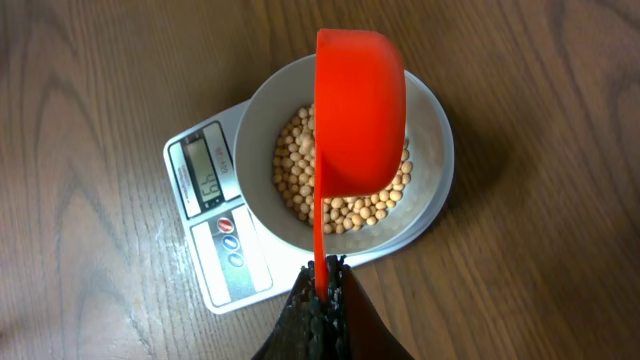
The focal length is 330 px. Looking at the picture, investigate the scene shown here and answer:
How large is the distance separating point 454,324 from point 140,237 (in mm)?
268

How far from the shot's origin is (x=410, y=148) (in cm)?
21.4

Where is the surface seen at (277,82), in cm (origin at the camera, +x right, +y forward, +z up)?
(-2.4, 19.8, 5.8)

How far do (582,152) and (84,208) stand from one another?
0.423m

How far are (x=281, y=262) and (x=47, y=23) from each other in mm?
362

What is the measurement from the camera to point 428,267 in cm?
24.4

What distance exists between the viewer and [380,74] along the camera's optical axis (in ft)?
0.332

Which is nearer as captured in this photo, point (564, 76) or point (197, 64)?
point (564, 76)

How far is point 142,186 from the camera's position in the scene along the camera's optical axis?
0.968 feet

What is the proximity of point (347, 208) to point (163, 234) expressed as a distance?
6.79 inches

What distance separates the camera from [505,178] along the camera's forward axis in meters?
0.244

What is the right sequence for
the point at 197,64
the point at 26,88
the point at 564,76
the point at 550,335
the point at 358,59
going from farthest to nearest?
the point at 26,88 > the point at 197,64 > the point at 564,76 > the point at 550,335 > the point at 358,59

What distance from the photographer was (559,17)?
25.6cm

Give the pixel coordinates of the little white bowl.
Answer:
(432,150)

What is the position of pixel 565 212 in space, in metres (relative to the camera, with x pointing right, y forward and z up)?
(0.181, 0.234, -0.025)

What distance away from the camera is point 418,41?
0.892 ft

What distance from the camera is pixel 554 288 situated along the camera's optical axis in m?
0.228

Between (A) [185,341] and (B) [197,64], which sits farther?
(B) [197,64]
